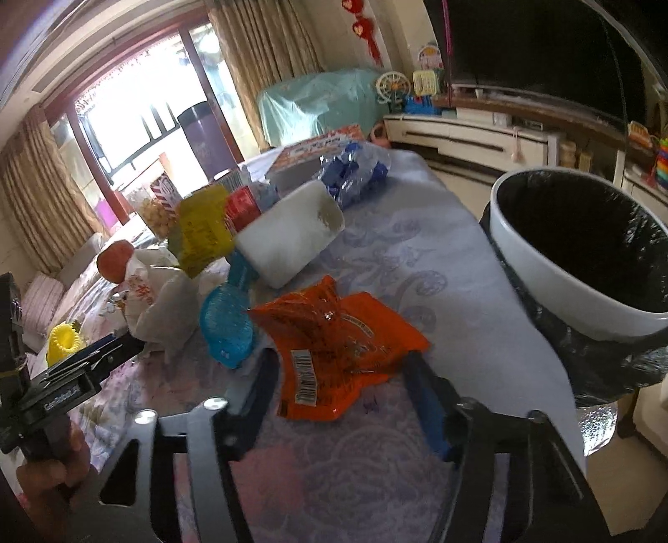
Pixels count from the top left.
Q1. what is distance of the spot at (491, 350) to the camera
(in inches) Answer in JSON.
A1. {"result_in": 4.5}

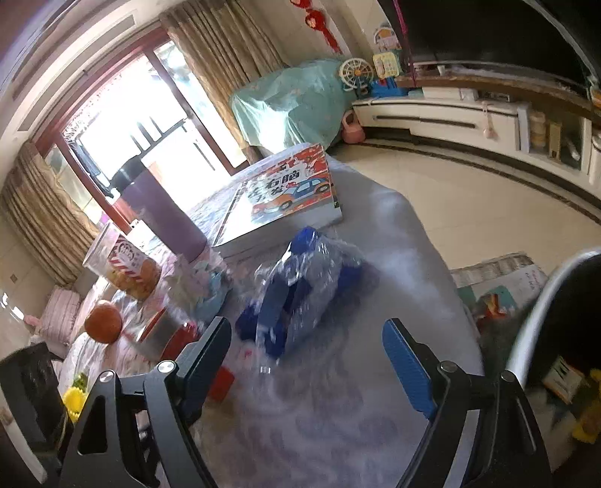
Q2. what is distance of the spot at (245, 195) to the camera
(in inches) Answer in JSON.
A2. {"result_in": 12.8}

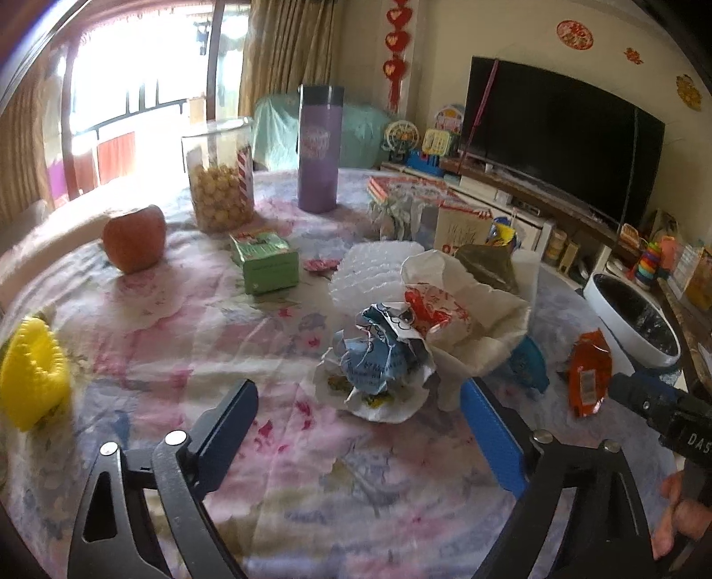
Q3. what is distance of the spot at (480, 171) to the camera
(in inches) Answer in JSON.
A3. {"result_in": 50.6}

